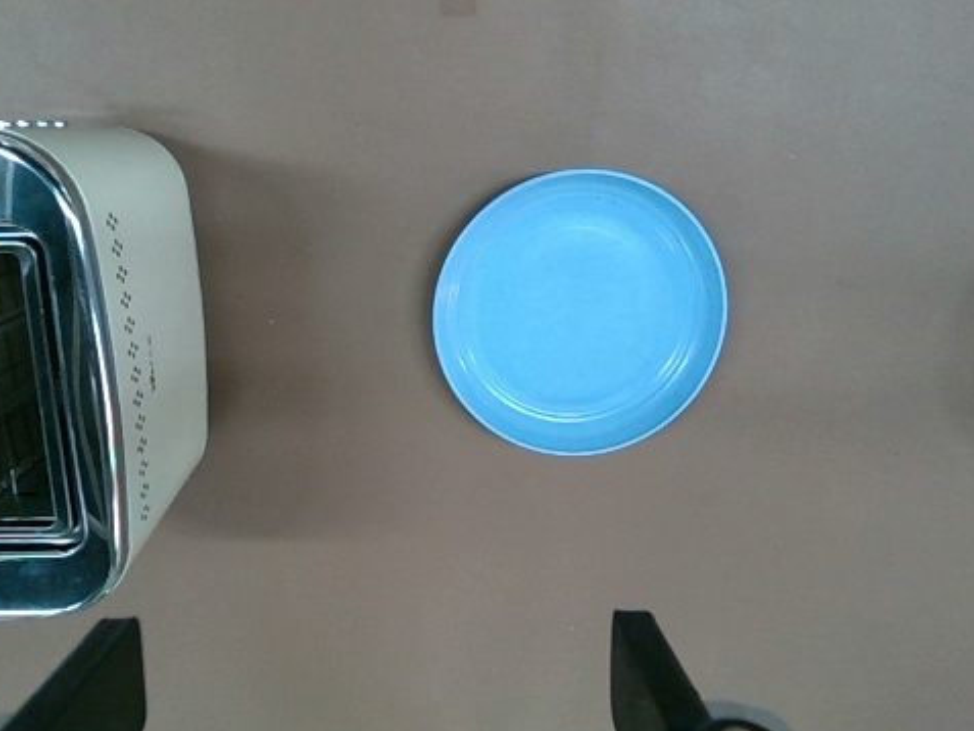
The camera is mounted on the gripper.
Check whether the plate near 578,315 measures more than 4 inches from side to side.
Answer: Yes
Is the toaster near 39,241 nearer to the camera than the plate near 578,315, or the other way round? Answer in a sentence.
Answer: Of the plate near 578,315 and the toaster near 39,241, the lower depth value goes to the toaster.
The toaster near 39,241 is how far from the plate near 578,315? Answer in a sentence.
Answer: The toaster near 39,241 lies at a distance from the plate near 578,315 of about 341 millimeters.
